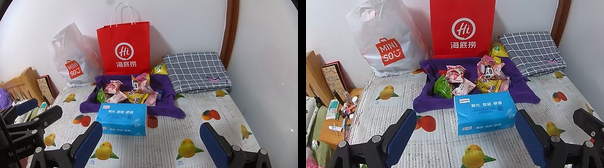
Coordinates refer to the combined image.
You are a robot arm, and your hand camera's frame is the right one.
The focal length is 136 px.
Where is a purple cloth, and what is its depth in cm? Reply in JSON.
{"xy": [428, 102], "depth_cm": 35.9}
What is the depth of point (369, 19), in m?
0.30
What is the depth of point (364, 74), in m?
0.60
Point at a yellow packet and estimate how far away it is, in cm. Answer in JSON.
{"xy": [498, 51], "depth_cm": 57.4}
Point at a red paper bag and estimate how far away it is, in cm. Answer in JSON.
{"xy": [463, 26], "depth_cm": 45.7}
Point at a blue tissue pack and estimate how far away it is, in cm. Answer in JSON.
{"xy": [483, 112], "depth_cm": 30.9}
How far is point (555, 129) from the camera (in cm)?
32.4
